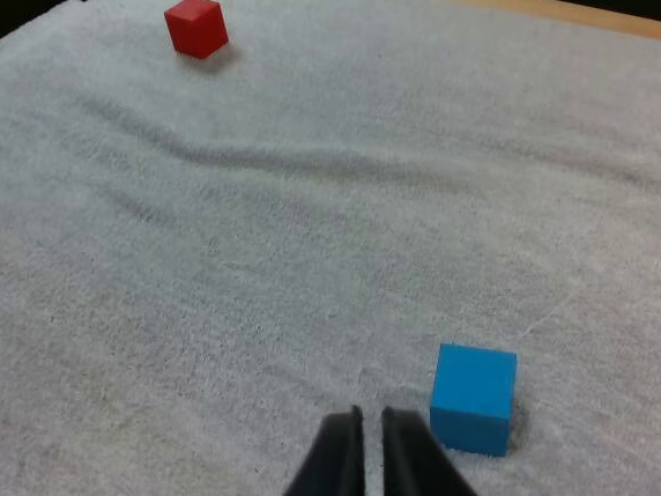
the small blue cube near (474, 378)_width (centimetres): 3.8
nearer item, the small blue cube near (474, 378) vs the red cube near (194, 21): small blue cube
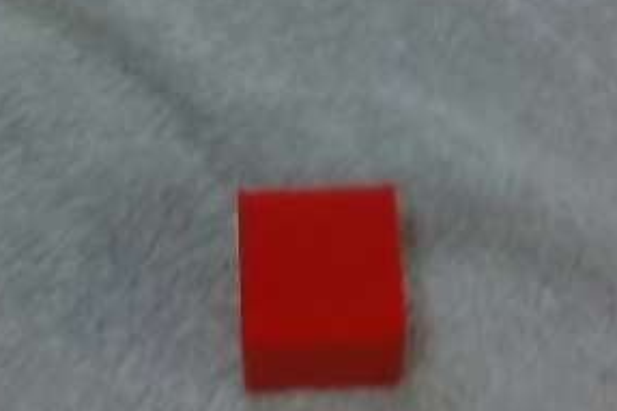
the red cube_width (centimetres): 3.8
